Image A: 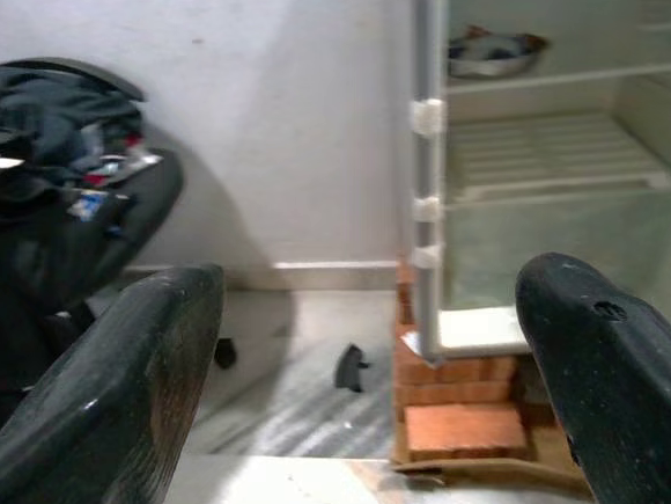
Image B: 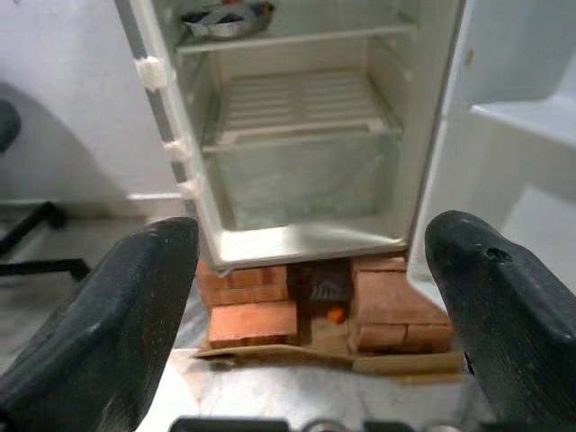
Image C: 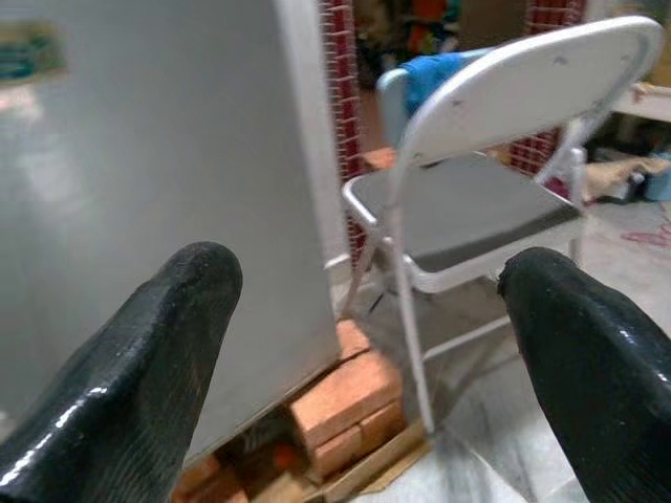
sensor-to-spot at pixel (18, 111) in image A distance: 80.8cm
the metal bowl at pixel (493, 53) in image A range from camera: 64.0cm
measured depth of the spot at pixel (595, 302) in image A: 7.4cm
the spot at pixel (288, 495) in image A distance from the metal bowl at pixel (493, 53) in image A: 81.0cm
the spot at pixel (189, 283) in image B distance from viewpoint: 9.9cm
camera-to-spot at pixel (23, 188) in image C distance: 38.6cm
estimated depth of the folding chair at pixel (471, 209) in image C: 82.8cm
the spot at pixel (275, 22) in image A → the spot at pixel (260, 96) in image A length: 15.1cm
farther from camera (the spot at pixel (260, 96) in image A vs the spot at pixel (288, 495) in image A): the spot at pixel (260, 96) in image A
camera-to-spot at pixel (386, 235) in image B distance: 80.4cm
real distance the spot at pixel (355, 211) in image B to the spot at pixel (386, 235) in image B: 9.0cm
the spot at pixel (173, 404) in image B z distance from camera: 80.3cm
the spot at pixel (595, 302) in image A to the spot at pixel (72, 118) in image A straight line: 96.2cm
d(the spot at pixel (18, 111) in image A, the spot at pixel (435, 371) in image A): 84.9cm
